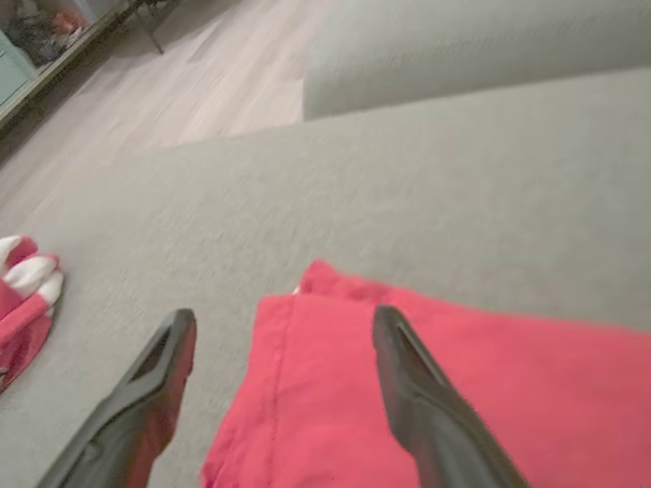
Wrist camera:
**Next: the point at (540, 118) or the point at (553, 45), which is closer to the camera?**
point at (540, 118)

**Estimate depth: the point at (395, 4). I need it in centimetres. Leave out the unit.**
53.0

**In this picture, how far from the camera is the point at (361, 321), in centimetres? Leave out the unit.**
18.1

